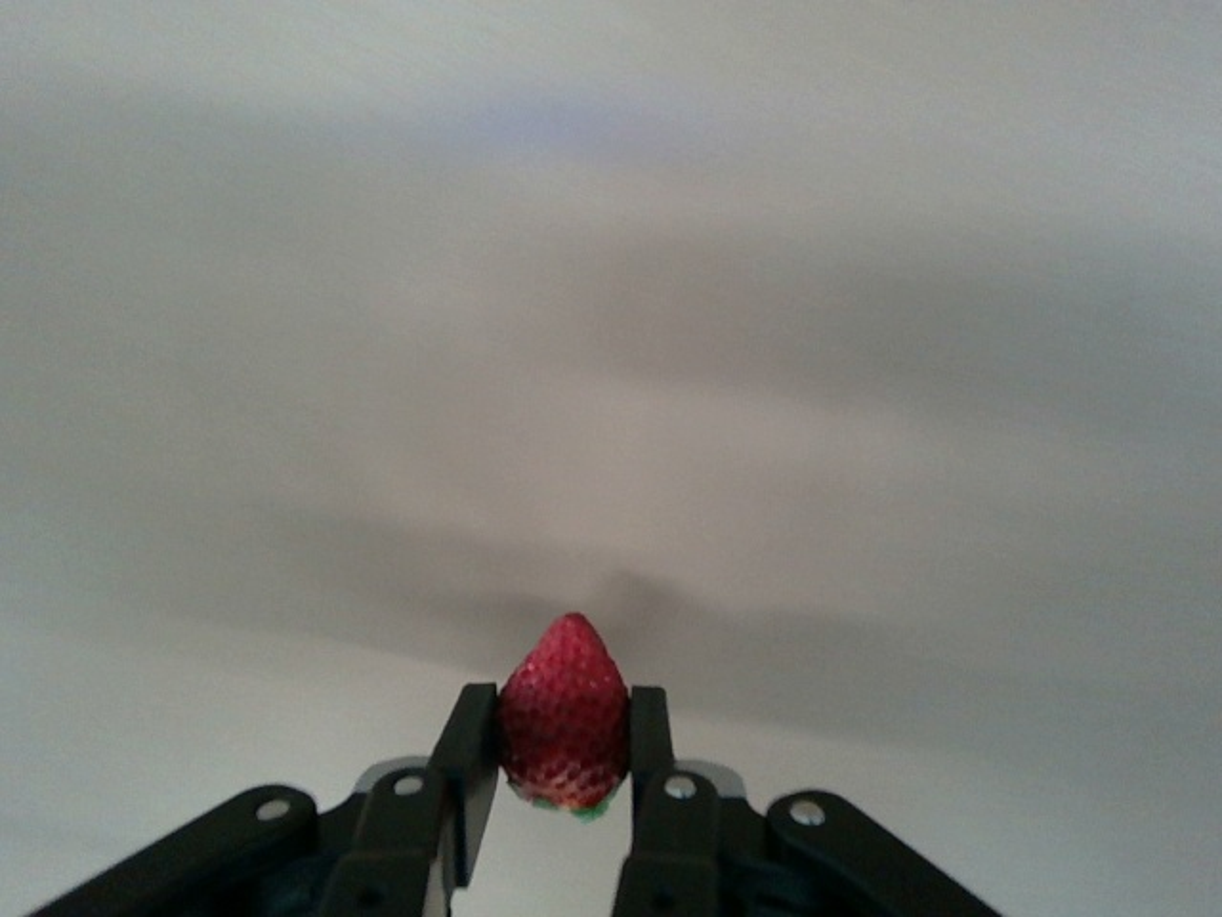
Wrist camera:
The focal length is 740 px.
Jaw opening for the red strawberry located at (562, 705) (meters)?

0.026 meters

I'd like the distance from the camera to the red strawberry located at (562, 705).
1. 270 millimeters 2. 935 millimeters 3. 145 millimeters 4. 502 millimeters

3

